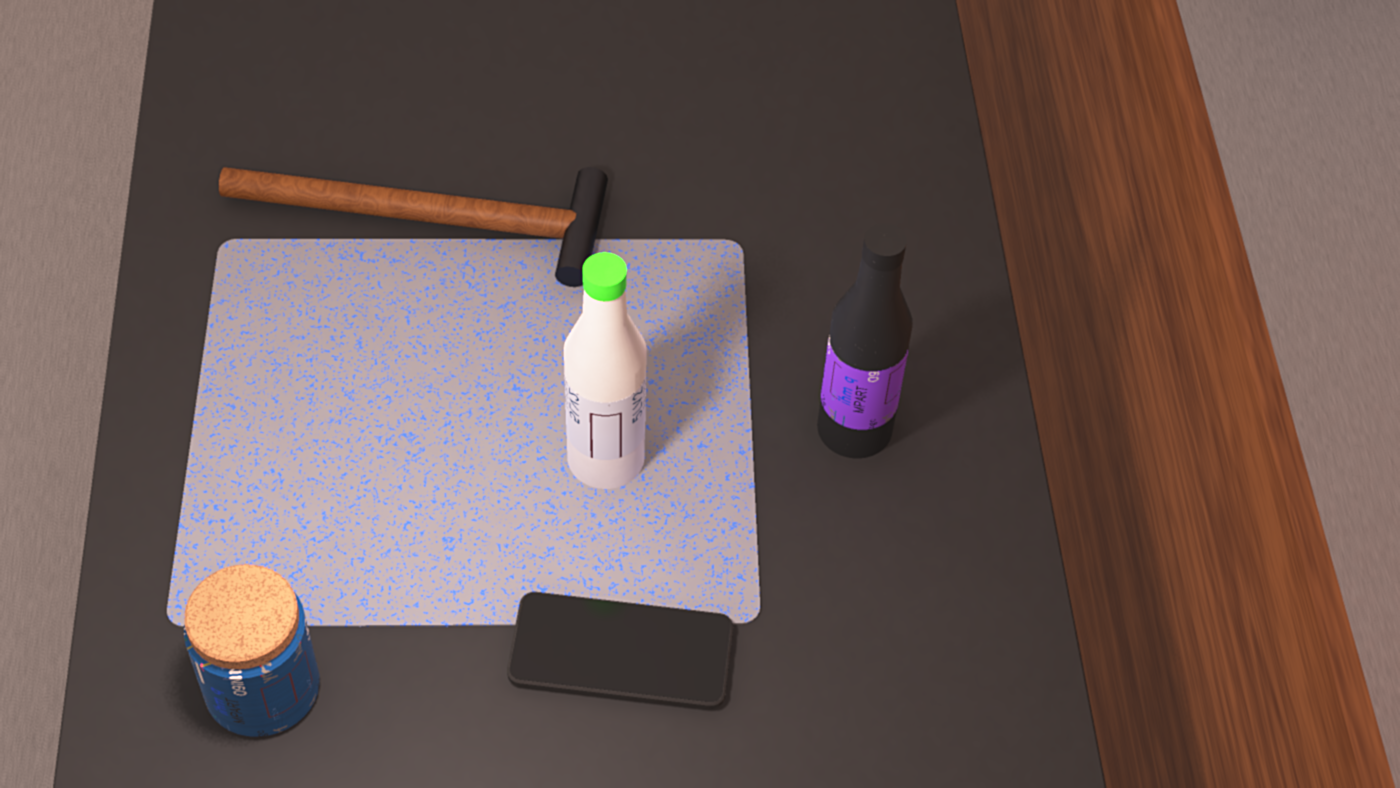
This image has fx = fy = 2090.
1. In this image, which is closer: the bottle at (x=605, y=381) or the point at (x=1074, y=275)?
bottle at (x=605, y=381)
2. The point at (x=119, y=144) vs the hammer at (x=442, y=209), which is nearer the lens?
hammer at (x=442, y=209)
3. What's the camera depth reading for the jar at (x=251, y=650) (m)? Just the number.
1.39
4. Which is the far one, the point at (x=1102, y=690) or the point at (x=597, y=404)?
point at (x=1102, y=690)
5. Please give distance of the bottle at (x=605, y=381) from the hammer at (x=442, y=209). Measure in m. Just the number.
0.32
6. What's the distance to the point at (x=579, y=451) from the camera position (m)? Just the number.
1.58
